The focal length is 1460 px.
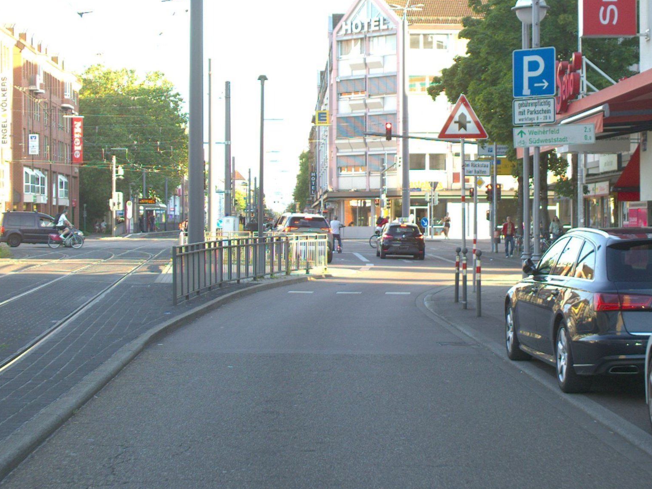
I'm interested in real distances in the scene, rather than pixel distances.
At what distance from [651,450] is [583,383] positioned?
2.51 meters

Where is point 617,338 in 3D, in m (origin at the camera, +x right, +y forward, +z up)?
(2.38, 11.95, -0.76)

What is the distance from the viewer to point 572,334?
12995 mm

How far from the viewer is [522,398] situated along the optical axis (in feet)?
41.9

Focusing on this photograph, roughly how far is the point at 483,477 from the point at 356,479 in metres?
0.77

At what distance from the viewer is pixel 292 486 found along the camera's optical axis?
8.49 m

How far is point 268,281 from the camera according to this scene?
104 ft

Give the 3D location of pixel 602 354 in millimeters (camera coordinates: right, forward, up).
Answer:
(2233, 11851, -886)

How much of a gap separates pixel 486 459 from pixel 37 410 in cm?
348

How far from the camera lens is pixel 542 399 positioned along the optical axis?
12762 millimetres

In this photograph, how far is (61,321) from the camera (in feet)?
67.0

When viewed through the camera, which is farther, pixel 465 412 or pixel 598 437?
pixel 465 412

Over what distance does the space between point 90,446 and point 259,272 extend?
21537 mm

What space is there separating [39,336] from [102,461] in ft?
28.7

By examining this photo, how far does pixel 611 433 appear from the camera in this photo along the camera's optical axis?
427 inches

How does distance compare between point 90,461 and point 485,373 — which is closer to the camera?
point 90,461

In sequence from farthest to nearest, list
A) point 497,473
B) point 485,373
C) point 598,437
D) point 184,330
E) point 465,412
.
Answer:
point 184,330
point 485,373
point 465,412
point 598,437
point 497,473

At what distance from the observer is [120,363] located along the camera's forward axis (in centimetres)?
1460

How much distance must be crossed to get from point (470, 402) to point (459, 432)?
1.88 meters

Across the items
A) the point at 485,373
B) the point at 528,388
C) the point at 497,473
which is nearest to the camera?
the point at 497,473

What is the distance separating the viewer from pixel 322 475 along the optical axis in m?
8.85

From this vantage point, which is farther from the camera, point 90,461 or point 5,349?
point 5,349

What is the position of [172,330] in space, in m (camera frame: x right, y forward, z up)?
(-1.98, 18.74, -1.10)
